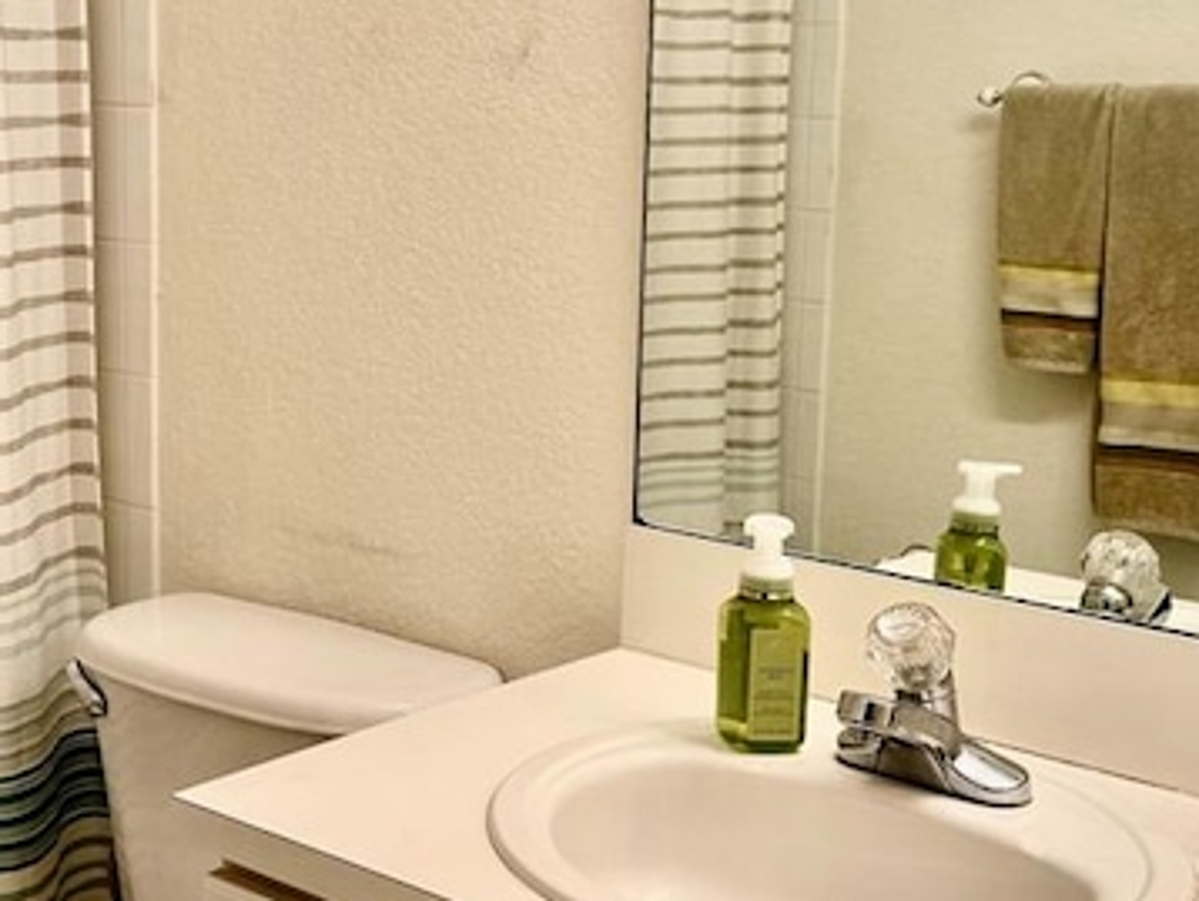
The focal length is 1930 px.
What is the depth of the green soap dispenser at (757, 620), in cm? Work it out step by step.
Endpoints: (769, 513), (758, 754)
Real size ~ 17.0 cm
Size in the image = sqrt((769 - 758)**2 + (754 - 513)**2) = 241 px
Distance from the camera = focal length * real size / size in the image = 1930 * 17.0 / 241 = 136.1 cm
